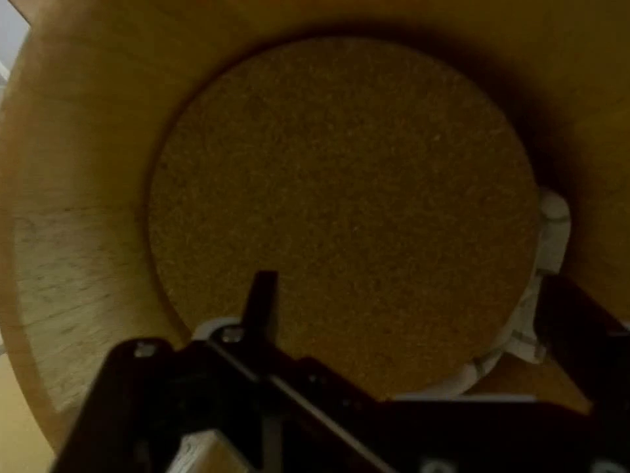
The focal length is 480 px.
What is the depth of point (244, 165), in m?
0.230
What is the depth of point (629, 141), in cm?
18.5
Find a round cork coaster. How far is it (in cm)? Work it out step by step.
Location: (342, 178)
Edges: (166, 139), (530, 272)
Size in pixels = sqrt((530 - 166)^2 + (272 - 139)^2) = 388 px
Physical size ≈ 18.3 cm
Distance = focal length * physical size / size in pixels = 480 * 18.3 / 388 = 22.6 cm
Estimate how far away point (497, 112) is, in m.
0.215
